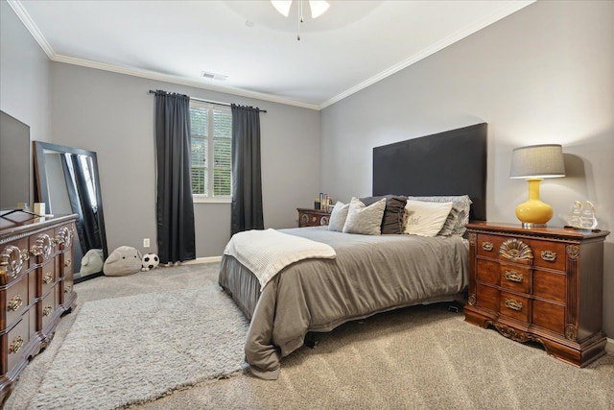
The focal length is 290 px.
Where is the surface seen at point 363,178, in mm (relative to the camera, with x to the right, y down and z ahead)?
(826, -395, 4227)

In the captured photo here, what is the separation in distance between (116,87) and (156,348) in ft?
11.4

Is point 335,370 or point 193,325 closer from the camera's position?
point 335,370

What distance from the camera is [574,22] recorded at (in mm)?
2088

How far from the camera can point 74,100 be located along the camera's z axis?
3551 millimetres

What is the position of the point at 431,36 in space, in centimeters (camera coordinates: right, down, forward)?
(127, -172, 293)

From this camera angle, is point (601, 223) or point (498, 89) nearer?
point (601, 223)

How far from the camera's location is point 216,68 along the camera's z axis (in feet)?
12.2

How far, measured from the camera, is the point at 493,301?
2.14 metres

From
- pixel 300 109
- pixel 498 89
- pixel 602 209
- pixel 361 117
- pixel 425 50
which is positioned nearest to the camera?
pixel 602 209

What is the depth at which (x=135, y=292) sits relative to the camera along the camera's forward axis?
2.97 metres

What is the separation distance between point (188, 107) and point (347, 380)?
13.1ft

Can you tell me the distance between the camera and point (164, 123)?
13.1 ft

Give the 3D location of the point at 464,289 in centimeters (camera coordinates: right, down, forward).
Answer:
(135, 72, 246)

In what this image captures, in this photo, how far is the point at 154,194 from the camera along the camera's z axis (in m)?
4.00

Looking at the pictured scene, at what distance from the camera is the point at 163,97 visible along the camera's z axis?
397cm

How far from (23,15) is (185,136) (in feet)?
6.11

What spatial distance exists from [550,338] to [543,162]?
1149mm

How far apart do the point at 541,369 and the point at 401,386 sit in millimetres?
880

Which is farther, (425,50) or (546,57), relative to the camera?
(425,50)

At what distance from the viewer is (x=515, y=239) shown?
201cm

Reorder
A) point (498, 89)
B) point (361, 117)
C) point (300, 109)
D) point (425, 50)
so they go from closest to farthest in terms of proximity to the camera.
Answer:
1. point (498, 89)
2. point (425, 50)
3. point (361, 117)
4. point (300, 109)

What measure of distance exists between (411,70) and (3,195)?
155 inches
